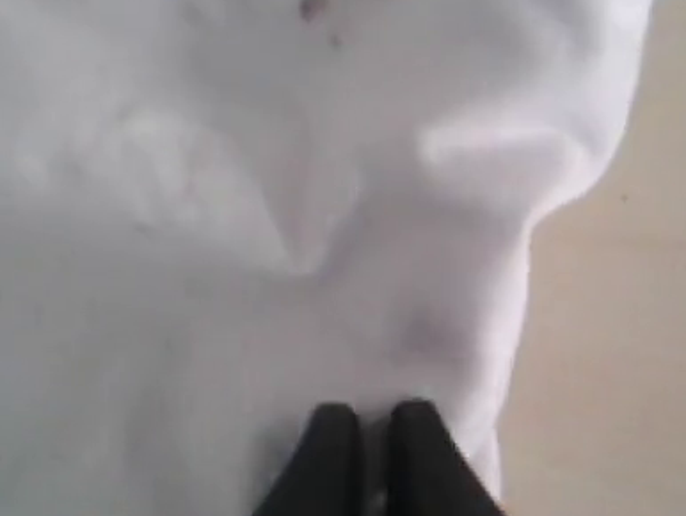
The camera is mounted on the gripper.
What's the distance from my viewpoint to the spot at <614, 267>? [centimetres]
16.4cm.
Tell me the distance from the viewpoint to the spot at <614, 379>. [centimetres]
16.8cm.
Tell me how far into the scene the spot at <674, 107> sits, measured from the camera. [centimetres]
15.6cm.
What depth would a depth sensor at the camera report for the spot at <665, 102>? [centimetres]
15.6cm.
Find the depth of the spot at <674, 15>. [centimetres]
15.3cm.
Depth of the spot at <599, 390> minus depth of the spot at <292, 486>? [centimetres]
7.6cm.
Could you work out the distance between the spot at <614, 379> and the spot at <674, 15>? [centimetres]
6.9cm.
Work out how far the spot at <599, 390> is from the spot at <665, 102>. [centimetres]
5.6cm.
